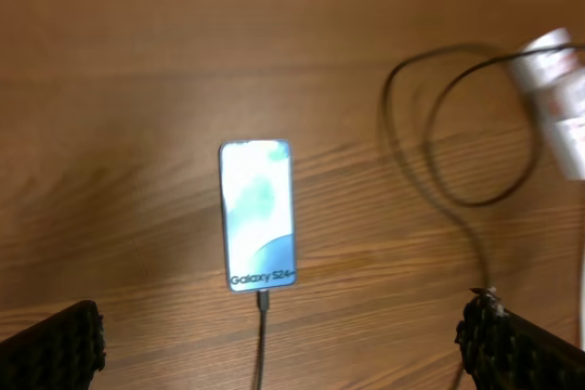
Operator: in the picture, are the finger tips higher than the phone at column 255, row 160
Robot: No.
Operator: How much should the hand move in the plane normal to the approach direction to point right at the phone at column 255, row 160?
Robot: Left 1.8 centimetres, then down 5.9 centimetres.
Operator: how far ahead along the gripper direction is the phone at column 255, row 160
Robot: Roughly 28.1 centimetres.
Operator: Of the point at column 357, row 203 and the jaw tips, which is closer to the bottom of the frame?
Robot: The jaw tips.
